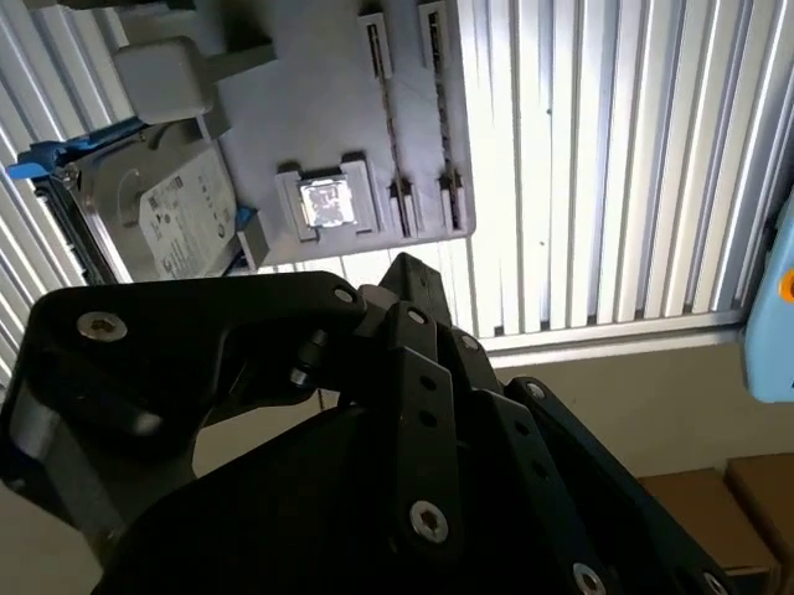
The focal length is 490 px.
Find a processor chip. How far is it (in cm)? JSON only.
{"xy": [326, 197], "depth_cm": 34.5}
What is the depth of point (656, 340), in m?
0.423
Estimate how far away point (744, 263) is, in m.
0.387
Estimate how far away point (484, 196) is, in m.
0.363
